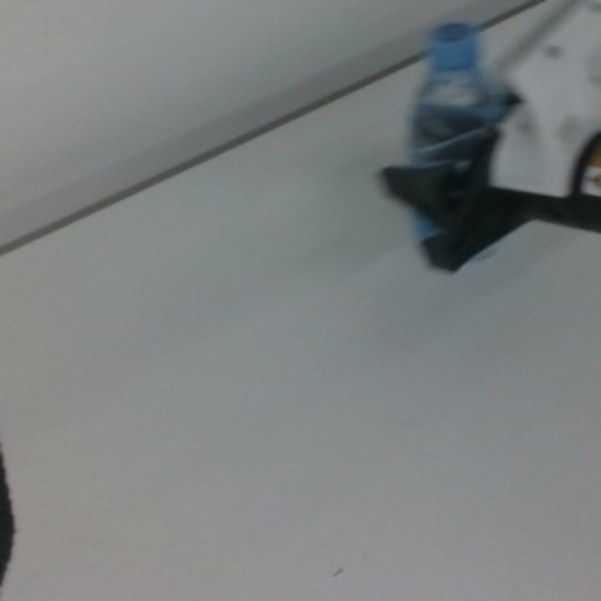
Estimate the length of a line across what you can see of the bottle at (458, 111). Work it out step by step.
Physical size ≈ 8.3 cm
Edges: (458, 22), (458, 165)
Size in pixels = 165 - 22 = 143 px
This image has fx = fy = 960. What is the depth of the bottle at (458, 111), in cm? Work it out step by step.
Depth = focal length × physical size / size in pixels = 960 × 8.3 / 143 = 55.7 cm
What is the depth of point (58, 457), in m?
0.556
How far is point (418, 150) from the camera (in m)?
0.587
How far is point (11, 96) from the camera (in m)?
0.649
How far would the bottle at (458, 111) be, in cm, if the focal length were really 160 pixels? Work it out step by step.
Depth = focal length × physical size / size in pixels = 160 × 8.3 / 143 = 9.3 cm
